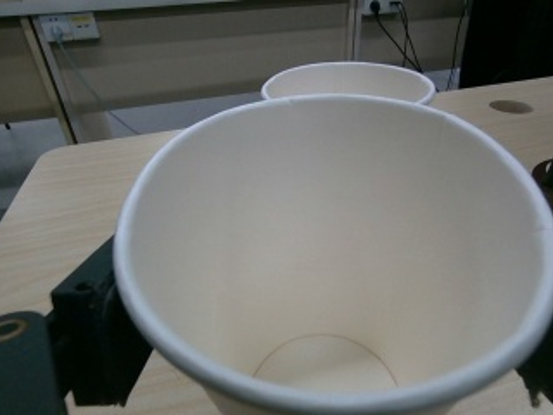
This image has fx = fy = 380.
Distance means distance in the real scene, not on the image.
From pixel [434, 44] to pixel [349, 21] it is 422 millimetres.
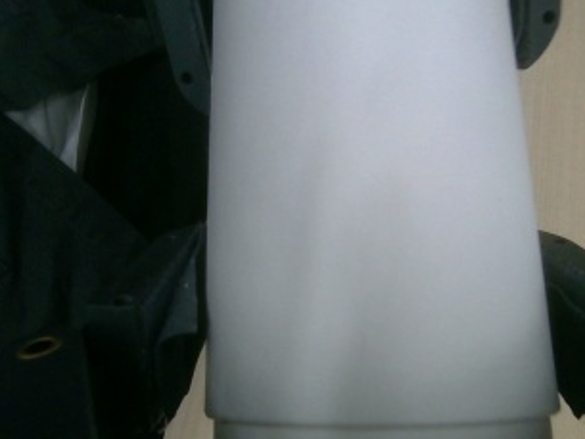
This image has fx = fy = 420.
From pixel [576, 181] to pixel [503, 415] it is 180 millimetres.
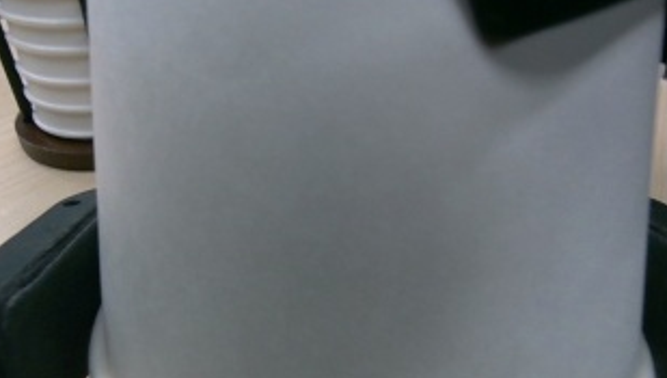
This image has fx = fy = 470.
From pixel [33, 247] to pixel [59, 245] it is 3 millimetres.
